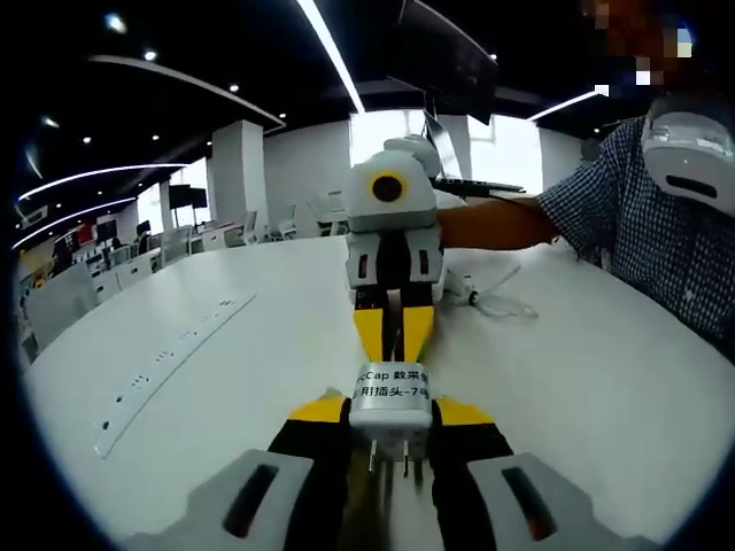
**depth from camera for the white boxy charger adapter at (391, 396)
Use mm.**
91 millimetres from the camera.

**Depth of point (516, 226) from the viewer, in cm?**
Close to 32.6 centimetres.

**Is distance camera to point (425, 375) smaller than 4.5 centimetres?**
No

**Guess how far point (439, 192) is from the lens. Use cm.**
About 56.9 centimetres from the camera.

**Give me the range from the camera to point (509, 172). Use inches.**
Around 161.1 inches.

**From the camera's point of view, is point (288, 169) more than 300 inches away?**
No

